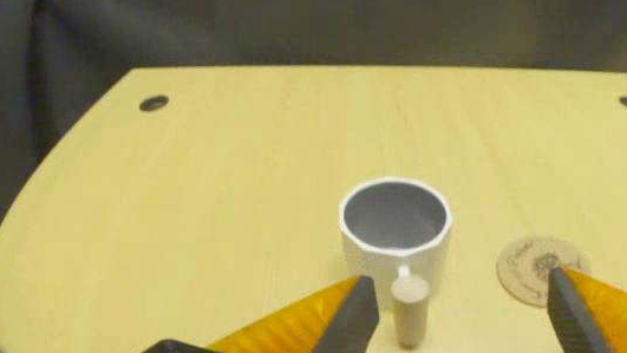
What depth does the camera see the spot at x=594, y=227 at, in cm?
Maybe 34.2cm.

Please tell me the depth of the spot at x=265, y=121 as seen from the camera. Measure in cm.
Looks like 59.6cm.

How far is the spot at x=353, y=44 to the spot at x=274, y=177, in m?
About 0.390m, straight-line.

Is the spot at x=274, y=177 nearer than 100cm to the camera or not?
Yes

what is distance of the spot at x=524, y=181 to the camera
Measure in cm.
42.5cm.

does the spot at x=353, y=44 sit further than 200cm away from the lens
No

